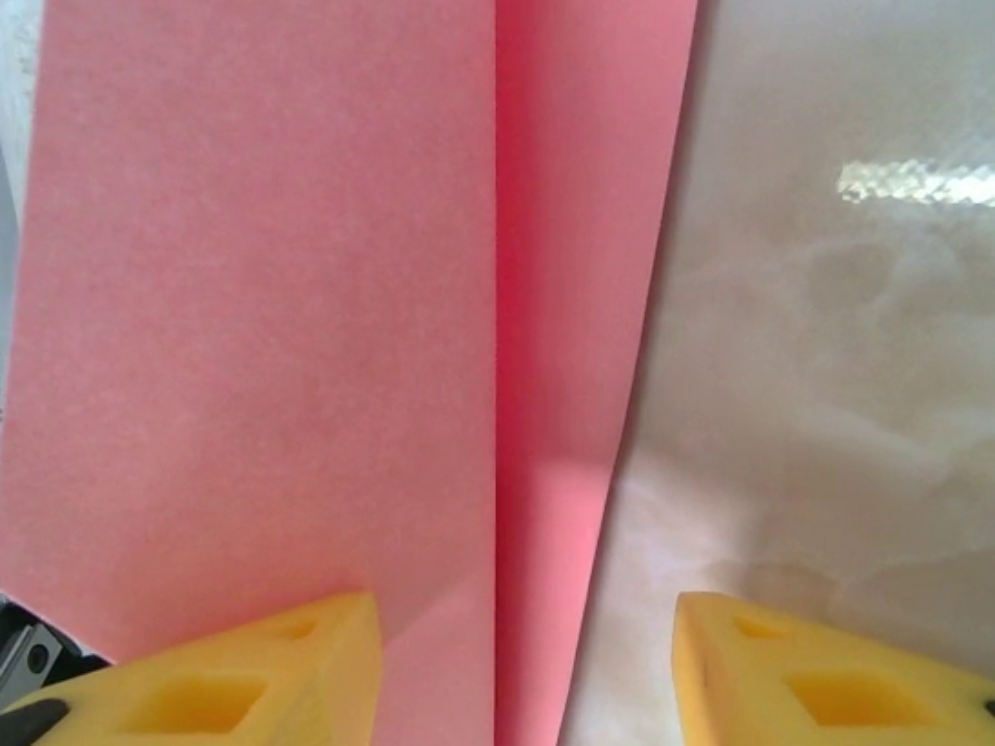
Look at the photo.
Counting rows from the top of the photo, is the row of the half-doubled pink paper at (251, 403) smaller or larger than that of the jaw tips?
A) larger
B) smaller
B

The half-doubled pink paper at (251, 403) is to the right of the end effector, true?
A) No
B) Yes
A

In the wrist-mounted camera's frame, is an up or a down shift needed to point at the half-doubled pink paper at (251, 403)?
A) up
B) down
A

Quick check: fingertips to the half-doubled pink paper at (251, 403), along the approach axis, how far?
7 mm

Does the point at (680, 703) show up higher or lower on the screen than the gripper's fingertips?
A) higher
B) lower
B

